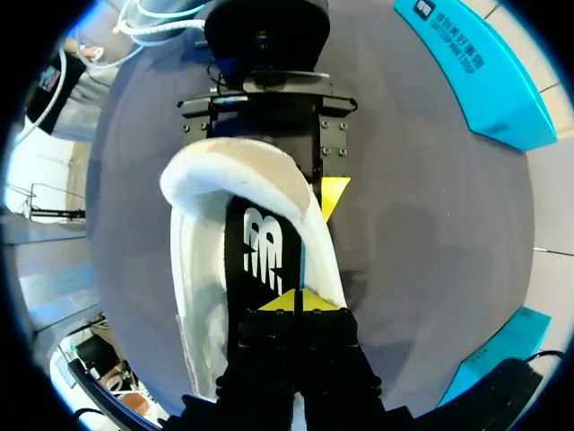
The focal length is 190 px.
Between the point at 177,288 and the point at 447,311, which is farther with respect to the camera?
the point at 447,311

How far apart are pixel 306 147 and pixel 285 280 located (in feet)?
0.391

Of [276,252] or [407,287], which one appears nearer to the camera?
[276,252]

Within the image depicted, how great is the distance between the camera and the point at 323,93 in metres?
0.107

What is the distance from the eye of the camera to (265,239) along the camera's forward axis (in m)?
0.124

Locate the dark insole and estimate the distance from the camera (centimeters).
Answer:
[261, 243], 12.5 centimeters

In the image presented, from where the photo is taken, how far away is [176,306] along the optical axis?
0.168 meters

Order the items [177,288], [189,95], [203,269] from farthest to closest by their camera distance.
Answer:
[189,95] → [203,269] → [177,288]

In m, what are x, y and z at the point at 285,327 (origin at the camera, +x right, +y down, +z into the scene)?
(-0.006, 0.047, 0.074)

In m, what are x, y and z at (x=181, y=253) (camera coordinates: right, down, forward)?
(-0.058, 0.016, 0.080)

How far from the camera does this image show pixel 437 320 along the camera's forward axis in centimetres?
17.2

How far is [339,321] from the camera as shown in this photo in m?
0.076

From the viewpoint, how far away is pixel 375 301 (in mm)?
171

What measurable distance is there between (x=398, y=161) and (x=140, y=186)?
0.295 m

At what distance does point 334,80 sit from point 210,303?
241 mm

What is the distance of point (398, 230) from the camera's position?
17.0cm

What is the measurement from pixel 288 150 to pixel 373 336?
21.6cm

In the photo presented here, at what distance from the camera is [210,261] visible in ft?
0.358
